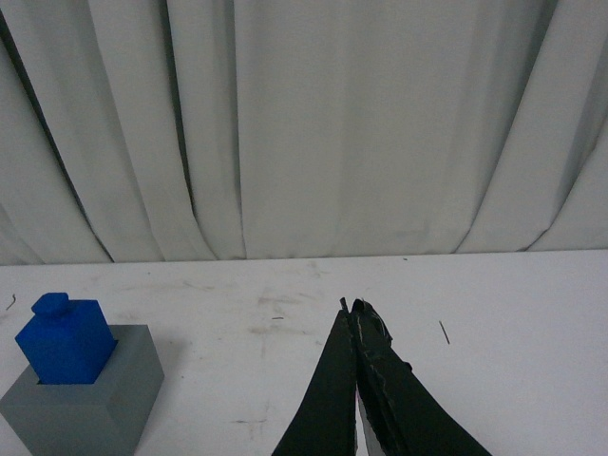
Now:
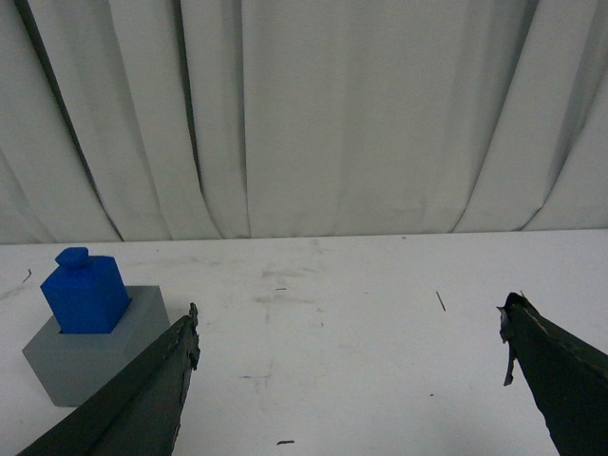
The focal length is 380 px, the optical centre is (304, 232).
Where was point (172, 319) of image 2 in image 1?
[162, 354]
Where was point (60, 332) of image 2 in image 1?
[38, 382]
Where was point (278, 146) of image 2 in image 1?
[274, 168]
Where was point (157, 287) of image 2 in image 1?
[145, 326]
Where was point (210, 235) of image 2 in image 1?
[203, 256]
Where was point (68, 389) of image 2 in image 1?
[48, 441]
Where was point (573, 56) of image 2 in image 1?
[585, 77]
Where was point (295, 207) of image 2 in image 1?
[293, 229]
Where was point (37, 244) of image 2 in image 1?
[23, 265]
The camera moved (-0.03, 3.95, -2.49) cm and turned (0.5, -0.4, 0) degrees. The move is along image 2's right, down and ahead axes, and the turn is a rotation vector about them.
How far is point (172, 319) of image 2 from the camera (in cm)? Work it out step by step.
Match in image 1: (162, 354)
Lens distortion: small
Without the rotation = (162, 354) rotated by (-0.5, 0.4, 0) degrees = (165, 357)
Parallax in y = 357 - 319 = 38 px
Pixels from centre = 357 - 232 = 125 px
Depth = (focal length * move down - pixels from centre * move ahead) / parallax = (380 * 3.95 - 125 * (-2.49)) / 38 = (1501 - (-311.25)) / 38 = 1812.25 / 38 = 47.7 cm
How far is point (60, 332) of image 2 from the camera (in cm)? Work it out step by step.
Match in image 1: (38, 382)
Lens distortion: small
Without the rotation = (38, 382) rotated by (-0.5, 0.4, 0) degrees = (41, 385)
Parallax in y = 385 - 332 = 53 px
Pixels from centre = 385 - 232 = 153 px
Depth = (focal length * move down - pixels from centre * move ahead) / parallax = (380 * 3.95 - 153 * (-2.49)) / 53 = (1501 - (-380.97)) / 53 = 1881.97 / 53 = 35.5 cm
